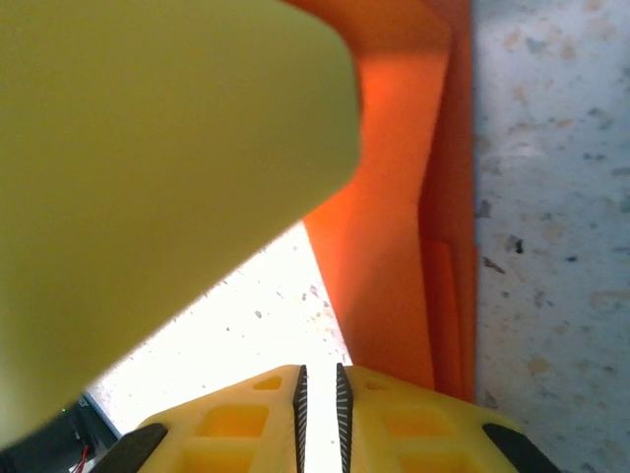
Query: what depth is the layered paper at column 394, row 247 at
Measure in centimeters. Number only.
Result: 7.7
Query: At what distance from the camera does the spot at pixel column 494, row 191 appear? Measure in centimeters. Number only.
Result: 6.5
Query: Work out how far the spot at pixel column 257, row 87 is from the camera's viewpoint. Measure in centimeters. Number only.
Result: 3.2
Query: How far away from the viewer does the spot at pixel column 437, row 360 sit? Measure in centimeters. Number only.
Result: 7.9
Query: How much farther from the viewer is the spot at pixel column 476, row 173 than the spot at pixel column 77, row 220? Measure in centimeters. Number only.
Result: 4.1
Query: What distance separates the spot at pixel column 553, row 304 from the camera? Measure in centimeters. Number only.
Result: 6.3
